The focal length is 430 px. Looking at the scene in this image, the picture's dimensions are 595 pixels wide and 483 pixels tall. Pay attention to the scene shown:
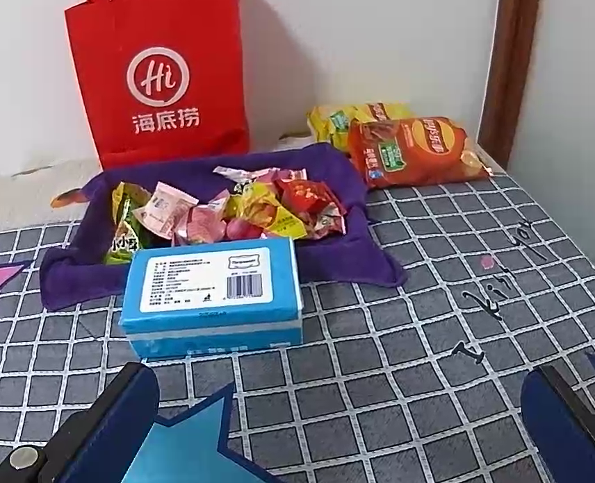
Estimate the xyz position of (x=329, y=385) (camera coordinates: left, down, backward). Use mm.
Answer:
(-25, 121, -344)

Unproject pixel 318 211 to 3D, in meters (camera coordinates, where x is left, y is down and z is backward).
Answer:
(-0.023, -0.033, -0.474)

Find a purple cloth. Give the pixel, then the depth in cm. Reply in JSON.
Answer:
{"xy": [74, 280], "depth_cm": 40.7}

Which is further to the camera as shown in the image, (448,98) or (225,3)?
(448,98)

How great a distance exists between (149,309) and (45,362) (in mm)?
141

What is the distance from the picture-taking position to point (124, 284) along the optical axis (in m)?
0.421

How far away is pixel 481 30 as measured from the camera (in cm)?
65.5

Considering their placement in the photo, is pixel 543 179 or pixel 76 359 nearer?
pixel 76 359

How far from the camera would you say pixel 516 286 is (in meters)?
0.412

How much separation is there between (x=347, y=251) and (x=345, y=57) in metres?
0.393

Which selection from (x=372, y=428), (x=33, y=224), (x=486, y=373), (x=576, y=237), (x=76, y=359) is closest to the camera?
(x=372, y=428)

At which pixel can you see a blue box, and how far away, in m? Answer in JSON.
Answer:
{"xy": [215, 291], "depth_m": 0.353}

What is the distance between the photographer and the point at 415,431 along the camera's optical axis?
0.299m

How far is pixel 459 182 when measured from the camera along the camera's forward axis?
1.879ft

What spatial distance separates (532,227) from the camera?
0.491m

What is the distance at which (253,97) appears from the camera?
67.5 cm

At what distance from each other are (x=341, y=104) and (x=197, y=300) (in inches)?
19.24

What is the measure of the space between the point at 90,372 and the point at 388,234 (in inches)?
13.82

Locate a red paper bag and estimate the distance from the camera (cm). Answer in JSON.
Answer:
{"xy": [161, 78], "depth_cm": 51.1}

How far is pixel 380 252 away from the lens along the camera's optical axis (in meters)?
0.427
